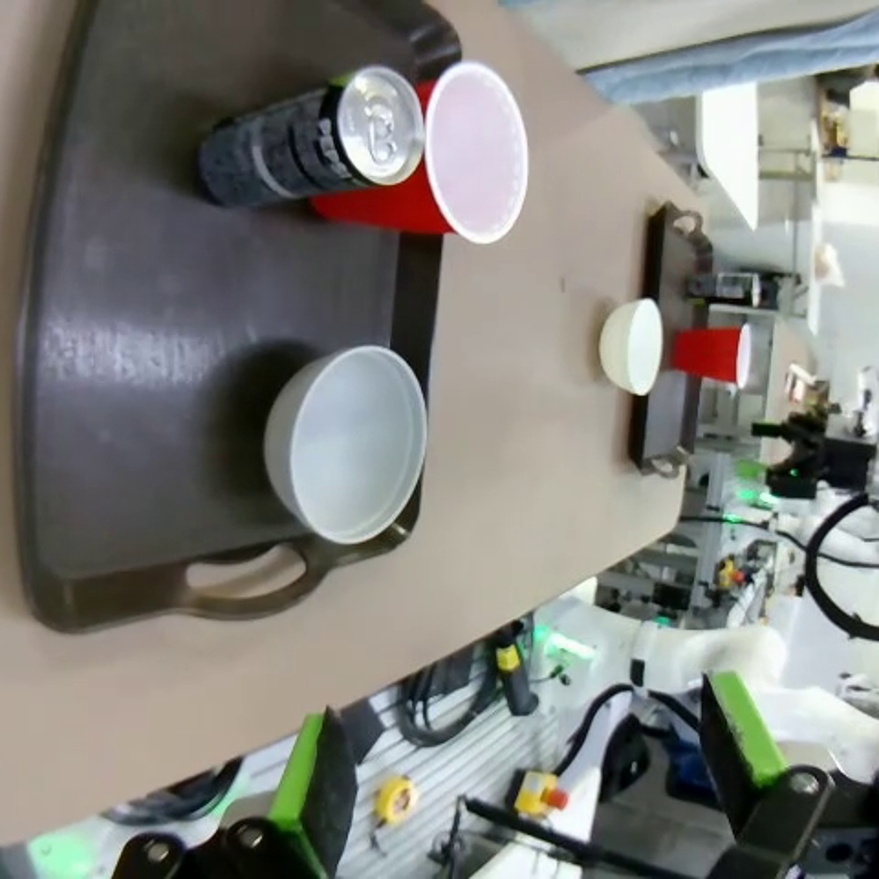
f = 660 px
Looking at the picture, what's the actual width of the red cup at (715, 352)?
7.6 cm.
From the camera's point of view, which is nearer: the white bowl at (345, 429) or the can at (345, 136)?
The can.
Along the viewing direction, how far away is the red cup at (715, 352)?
96.5 cm.
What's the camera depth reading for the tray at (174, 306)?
30.5 cm.
